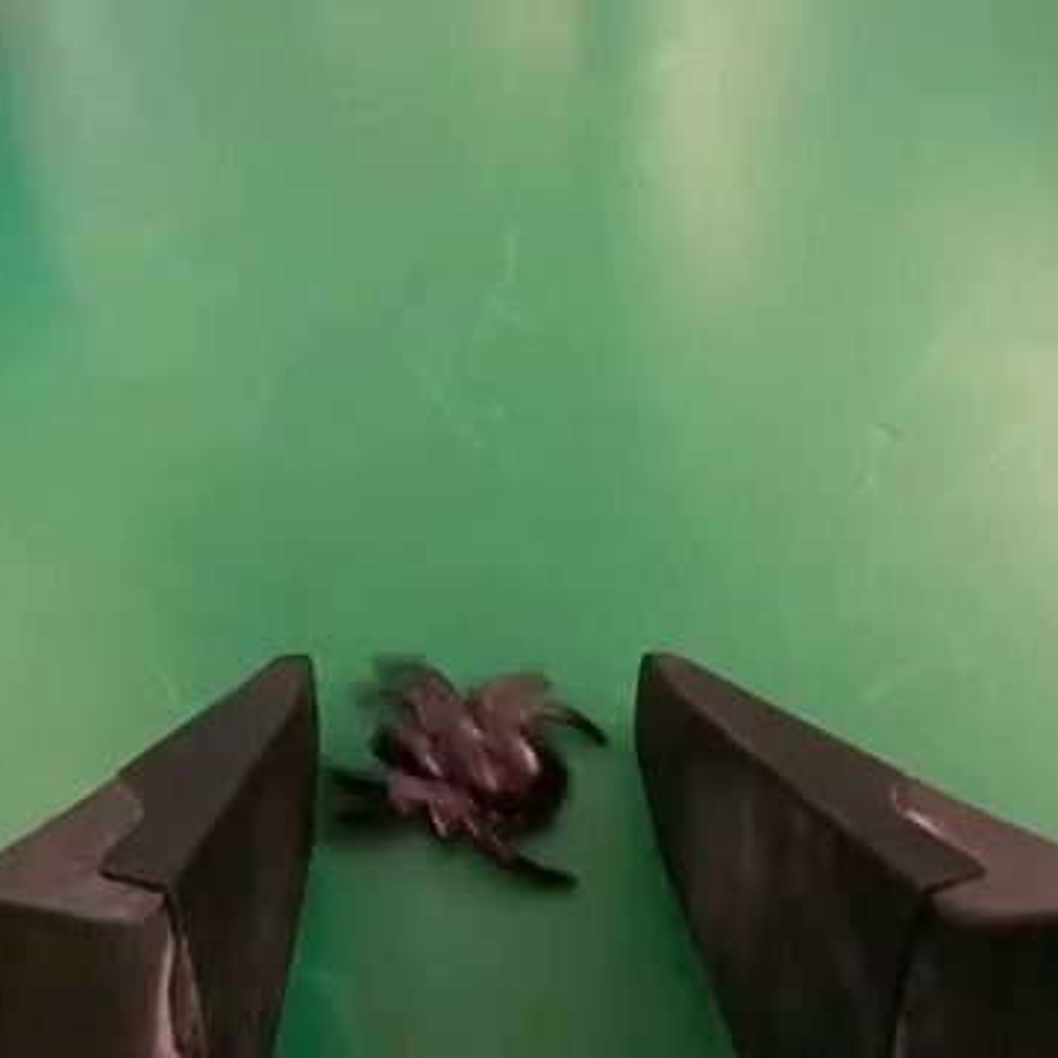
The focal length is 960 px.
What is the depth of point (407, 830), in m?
0.105
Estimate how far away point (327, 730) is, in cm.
11.3
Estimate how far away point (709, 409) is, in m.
0.142
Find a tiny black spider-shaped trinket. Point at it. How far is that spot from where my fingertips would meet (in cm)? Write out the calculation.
Where the fingertips would meet: pixel (476, 705), depth ≈ 11.0 cm
Tiny black spider-shaped trinket: pixel (474, 780), depth ≈ 10.7 cm
Forward = object depth - fingertip depth = 10.7 - 11.0 = -0.3 cm
Right of the fingertips ≈ 0.0 cm
Down from the fingertips ≈ 0.8 cm
Distance = √(forward² + right² + down²) = √((-0.3)² + 0.0² + 0.8²) = 0.9 cm
